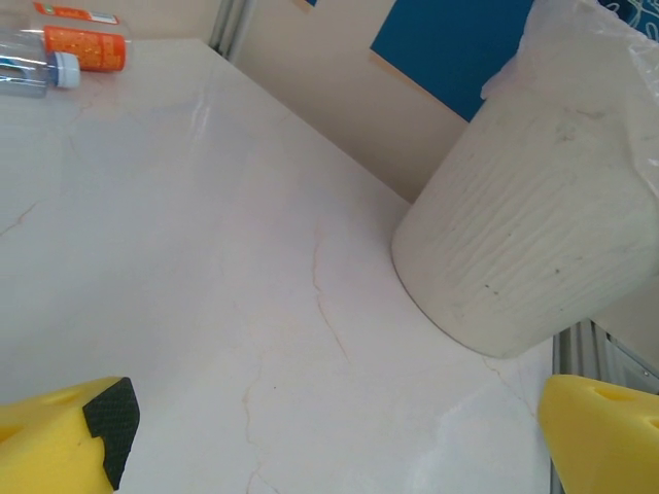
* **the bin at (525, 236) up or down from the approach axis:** down
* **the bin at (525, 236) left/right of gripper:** right
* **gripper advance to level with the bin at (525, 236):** 10.1 inches
